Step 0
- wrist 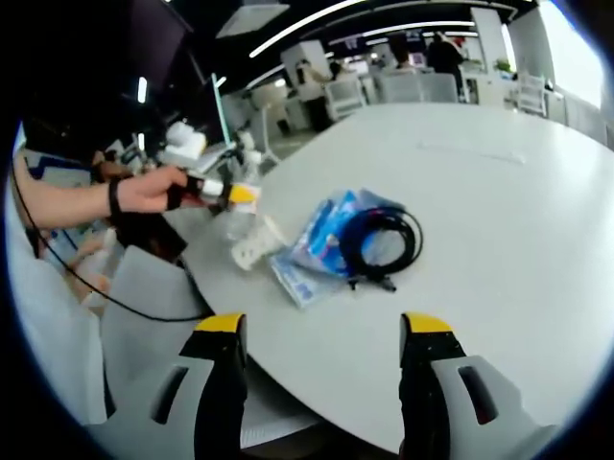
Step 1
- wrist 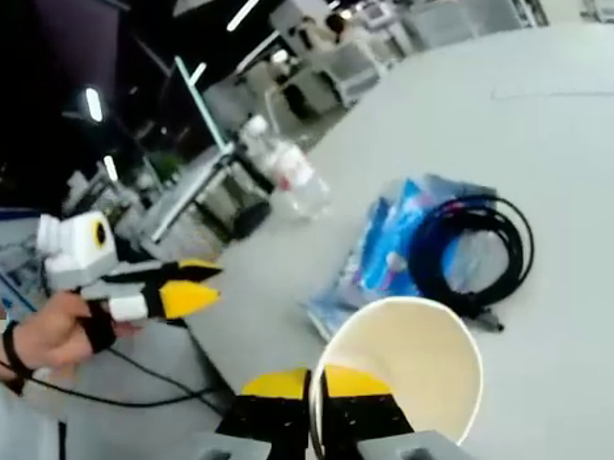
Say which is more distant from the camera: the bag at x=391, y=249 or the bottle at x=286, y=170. bottle
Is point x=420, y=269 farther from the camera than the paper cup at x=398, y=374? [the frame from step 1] Yes
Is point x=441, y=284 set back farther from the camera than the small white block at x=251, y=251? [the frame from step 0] No
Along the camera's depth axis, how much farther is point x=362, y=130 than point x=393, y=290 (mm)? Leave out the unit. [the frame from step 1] 376
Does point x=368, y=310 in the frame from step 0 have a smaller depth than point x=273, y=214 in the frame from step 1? Yes
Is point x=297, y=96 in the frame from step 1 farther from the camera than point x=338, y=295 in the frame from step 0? Yes
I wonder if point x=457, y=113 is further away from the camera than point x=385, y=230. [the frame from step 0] Yes
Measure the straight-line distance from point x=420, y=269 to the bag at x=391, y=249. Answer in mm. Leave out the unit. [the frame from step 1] 34
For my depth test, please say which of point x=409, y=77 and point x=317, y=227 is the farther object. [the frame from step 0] point x=409, y=77
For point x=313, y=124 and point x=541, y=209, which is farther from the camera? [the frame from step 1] point x=313, y=124
